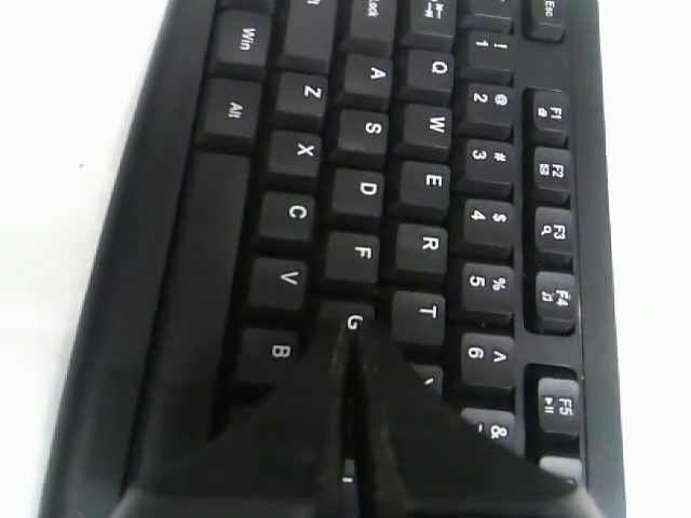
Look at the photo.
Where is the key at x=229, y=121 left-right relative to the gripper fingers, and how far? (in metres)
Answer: Roughly 0.034 metres left for the key at x=229, y=121.
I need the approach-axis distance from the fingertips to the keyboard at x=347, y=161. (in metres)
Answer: 0.050 metres in the pointing direction.
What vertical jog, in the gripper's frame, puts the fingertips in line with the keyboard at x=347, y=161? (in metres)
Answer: You'd move 0.041 metres up.
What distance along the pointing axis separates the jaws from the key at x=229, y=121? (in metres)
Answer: 0.053 metres or so.
